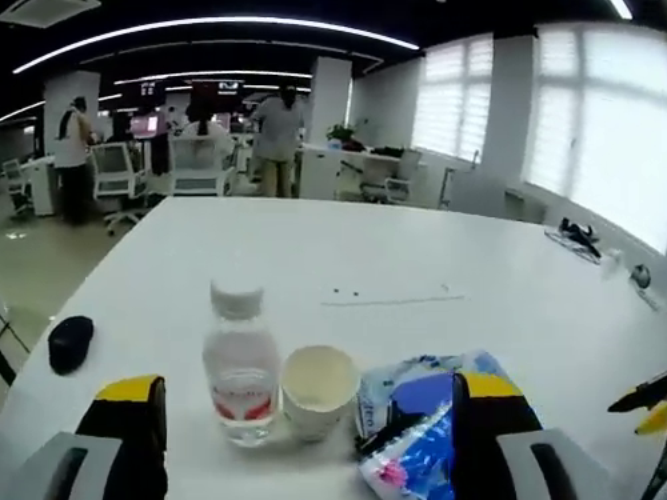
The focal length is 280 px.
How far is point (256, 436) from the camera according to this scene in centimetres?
20.0

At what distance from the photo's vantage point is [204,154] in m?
1.966

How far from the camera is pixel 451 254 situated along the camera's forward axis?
71.4cm

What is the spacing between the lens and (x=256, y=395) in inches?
6.66

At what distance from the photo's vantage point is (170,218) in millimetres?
695

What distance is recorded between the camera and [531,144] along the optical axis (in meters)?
2.191

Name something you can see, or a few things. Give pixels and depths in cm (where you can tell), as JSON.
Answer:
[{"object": "thin strip", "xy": [386, 302], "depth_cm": 47.4}, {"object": "clear water bottle", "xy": [240, 363]}, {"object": "black mouse", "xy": [70, 342]}, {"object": "table", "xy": [406, 256], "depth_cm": 65.9}, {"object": "cream paper cup", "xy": [318, 391], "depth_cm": 24.4}]

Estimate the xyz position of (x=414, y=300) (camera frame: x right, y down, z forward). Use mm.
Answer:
(146, 90, 489)

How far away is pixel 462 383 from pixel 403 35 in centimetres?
491.1

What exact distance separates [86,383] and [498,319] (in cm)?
65.3

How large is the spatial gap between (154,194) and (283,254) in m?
2.993

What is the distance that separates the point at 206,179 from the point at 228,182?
0.216 m

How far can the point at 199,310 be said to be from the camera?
0.383 metres

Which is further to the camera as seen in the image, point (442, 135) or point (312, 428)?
point (442, 135)

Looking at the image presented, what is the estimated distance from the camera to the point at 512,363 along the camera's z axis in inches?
13.89

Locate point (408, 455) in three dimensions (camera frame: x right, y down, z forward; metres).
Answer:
(0.071, 0.179, 0.195)

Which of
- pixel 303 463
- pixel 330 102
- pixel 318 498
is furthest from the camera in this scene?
pixel 330 102

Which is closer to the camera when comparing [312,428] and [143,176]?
[312,428]
